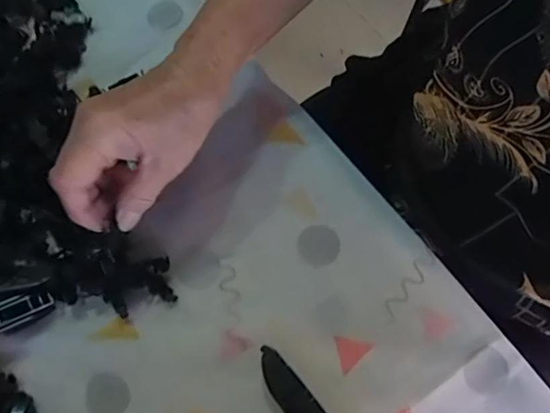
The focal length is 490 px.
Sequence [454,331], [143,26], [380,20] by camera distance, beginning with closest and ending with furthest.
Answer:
[454,331] → [143,26] → [380,20]

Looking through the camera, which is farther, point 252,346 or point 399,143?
point 399,143

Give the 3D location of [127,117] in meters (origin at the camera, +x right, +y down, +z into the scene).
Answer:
(-0.089, -0.053, 0.296)

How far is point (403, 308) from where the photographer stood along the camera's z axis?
345 millimetres

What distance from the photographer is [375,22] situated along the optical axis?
1.07 metres

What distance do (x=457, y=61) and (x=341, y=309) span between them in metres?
0.18

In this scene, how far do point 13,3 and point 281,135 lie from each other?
260mm

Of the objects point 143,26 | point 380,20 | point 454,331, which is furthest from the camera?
point 380,20

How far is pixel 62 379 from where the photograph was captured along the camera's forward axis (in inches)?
13.28

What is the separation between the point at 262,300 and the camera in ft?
1.16

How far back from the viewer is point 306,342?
0.34 m

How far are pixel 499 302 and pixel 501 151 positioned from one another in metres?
0.16

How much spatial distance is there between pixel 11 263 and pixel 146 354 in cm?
11.4

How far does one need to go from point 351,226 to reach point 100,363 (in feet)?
0.67

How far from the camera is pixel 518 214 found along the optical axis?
315 mm

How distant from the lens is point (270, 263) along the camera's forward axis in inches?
14.26

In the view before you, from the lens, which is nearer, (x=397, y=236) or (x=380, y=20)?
(x=397, y=236)

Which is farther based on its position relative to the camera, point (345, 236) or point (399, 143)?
point (399, 143)

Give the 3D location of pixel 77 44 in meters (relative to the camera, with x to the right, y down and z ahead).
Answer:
(-0.167, -0.137, 0.419)

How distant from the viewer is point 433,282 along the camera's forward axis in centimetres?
35.1

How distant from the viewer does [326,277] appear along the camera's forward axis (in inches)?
14.09

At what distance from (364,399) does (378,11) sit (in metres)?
0.93

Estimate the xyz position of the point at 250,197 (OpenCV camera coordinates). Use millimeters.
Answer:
(-19, -7, 377)
